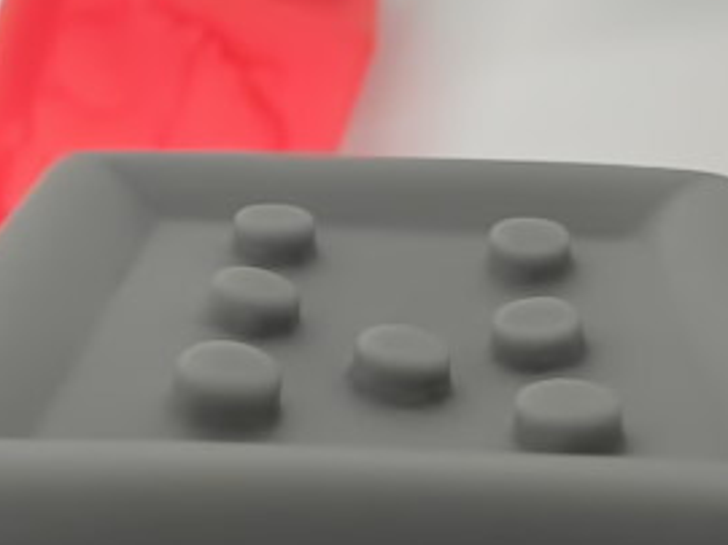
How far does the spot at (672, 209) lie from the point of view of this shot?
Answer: About 0.104 meters.
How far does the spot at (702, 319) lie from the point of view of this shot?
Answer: About 0.089 meters.
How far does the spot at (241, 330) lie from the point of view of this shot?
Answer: About 0.086 meters.
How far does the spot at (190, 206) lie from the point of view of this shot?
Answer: About 0.102 meters.
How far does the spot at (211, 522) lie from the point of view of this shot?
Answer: About 0.070 meters.
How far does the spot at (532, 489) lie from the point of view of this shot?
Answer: About 0.069 meters.
